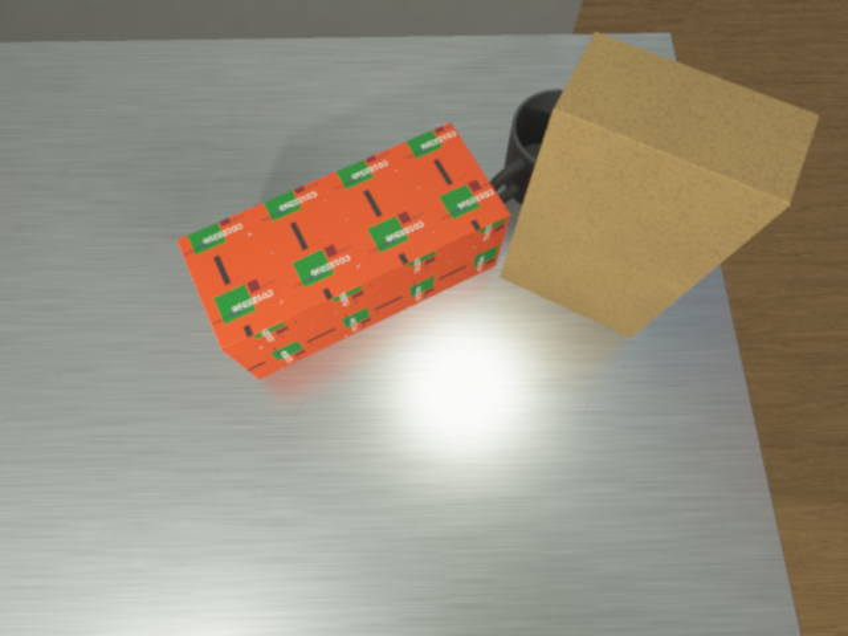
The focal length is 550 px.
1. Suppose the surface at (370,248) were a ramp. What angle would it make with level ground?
0°.
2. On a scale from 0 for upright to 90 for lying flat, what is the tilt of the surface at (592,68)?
90°.
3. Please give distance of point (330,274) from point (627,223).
196 mm.
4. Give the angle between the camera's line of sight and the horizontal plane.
71°.
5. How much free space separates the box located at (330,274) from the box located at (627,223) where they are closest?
7 mm.
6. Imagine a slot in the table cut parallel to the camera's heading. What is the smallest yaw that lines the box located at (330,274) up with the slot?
63°.
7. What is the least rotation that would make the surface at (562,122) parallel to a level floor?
90°.
